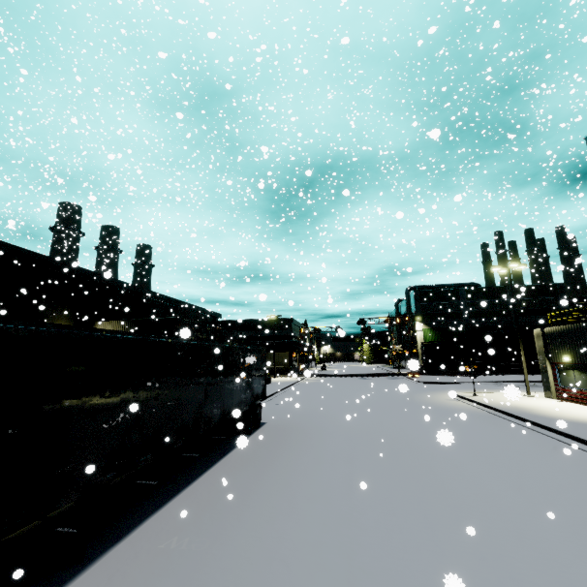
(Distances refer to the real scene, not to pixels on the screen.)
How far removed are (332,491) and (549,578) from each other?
4.45 m

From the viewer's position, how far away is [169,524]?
6.55 meters

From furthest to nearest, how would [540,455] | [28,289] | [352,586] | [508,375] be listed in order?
[508,375]
[28,289]
[540,455]
[352,586]

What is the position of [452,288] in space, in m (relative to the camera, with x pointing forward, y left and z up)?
(58.20, -29.92, 0.84)

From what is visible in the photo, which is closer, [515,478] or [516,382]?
[515,478]

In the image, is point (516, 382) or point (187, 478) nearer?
point (187, 478)

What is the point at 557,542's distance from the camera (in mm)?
5646

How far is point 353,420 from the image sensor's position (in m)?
16.8

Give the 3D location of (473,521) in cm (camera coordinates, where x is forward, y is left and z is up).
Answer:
(643, -375, -478)

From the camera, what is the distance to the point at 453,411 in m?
19.0

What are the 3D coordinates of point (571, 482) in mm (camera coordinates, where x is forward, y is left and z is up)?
(8228, -7408, -5076)

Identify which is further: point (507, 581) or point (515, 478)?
point (515, 478)

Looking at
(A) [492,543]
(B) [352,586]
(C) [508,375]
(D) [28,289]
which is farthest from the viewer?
(C) [508,375]

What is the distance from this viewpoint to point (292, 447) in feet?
39.7

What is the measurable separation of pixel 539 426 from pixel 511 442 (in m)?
3.26

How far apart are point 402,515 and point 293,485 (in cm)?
294

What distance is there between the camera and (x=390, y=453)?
1099 centimetres

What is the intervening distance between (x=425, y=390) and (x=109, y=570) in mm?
29851

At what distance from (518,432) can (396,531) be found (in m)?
10.9

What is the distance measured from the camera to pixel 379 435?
13577 millimetres

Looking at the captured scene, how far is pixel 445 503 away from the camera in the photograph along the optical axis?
7260 millimetres

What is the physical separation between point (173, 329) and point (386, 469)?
19.2m

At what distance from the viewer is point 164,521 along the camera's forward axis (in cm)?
667
